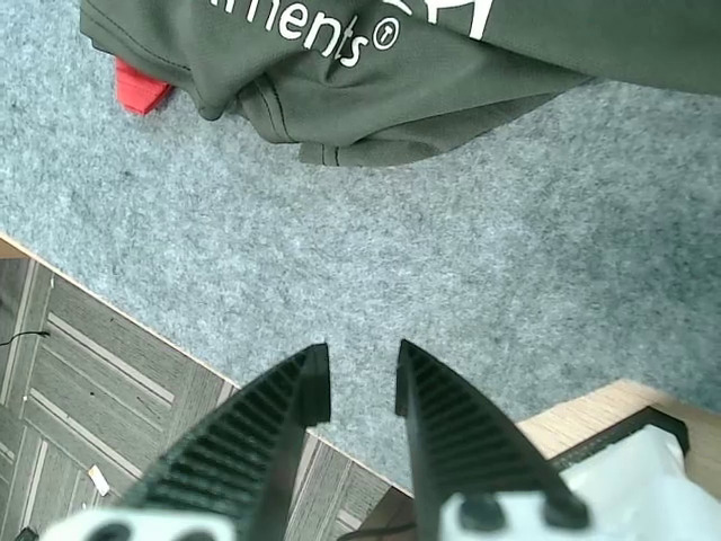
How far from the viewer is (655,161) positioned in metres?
0.183

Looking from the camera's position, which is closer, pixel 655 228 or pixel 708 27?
pixel 708 27

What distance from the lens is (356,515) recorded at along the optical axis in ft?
3.045

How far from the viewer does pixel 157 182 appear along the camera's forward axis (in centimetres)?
27.7

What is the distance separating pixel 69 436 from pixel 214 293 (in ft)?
4.023

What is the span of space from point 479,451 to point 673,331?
0.131 metres

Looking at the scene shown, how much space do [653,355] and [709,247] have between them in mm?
43

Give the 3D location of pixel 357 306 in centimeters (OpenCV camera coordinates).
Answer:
(0.0, 1.6, 23.4)

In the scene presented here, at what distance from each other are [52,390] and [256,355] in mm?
1239

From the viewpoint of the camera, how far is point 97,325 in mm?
1167

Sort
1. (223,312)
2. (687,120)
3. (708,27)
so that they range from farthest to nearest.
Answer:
1. (223,312)
2. (687,120)
3. (708,27)

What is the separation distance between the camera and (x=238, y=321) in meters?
0.262

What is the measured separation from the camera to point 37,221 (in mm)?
317

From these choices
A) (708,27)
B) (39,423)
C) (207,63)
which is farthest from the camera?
(39,423)

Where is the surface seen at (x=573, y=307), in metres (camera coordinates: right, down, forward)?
(0.083, 0.013, 0.197)

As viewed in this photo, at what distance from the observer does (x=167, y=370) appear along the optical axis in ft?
3.593

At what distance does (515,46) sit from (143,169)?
0.664ft

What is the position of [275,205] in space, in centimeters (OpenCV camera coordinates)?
(-4.0, -3.2, 24.8)

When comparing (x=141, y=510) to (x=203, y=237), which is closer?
(x=141, y=510)

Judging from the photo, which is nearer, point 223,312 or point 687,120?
point 687,120

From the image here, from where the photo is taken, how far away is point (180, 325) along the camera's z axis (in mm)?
277

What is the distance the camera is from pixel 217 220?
26.2 cm
